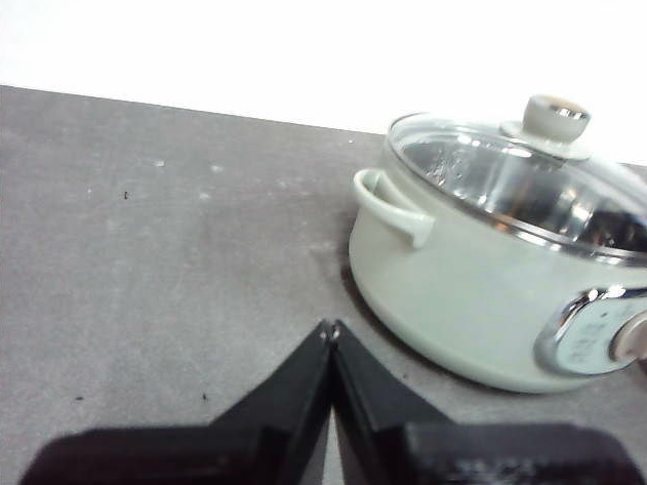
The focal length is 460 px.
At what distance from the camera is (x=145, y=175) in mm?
518

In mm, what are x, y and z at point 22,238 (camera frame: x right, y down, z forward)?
(-248, -3, 388)

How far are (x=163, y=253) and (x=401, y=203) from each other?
21.6cm

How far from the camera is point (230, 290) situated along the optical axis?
1.272ft

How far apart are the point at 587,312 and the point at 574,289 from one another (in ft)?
0.059

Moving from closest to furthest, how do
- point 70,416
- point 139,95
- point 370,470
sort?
1. point 370,470
2. point 70,416
3. point 139,95

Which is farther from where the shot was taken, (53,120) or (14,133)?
(53,120)

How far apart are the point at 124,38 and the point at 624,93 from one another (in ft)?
2.914

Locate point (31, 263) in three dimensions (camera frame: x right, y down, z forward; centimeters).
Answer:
(-22.7, 1.6, 36.7)

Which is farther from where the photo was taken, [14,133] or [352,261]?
[14,133]

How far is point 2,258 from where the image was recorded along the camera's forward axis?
36.4 centimetres

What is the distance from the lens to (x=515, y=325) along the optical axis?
300 mm

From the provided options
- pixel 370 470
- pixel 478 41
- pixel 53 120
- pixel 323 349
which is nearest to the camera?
pixel 370 470

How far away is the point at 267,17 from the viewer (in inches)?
26.47

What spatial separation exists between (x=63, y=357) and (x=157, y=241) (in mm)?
144

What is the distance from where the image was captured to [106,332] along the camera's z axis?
32.6 cm

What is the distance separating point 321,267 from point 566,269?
222 millimetres

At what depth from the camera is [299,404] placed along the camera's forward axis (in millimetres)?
86

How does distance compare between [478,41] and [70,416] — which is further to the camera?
[478,41]

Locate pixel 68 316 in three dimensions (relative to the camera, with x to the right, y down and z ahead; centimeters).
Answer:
(-17.8, 5.2, 33.0)

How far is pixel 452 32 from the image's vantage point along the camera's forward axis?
2.447 feet

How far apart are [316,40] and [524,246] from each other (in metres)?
0.544

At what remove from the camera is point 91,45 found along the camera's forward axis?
0.645m
